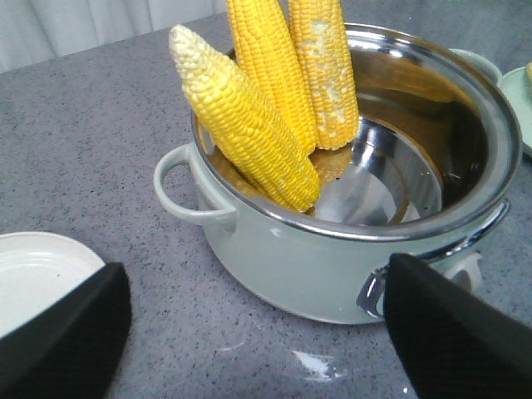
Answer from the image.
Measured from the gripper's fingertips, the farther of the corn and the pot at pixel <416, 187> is the pot.
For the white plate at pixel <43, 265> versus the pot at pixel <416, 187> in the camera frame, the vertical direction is down.
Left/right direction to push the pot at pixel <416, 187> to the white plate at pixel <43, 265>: left.
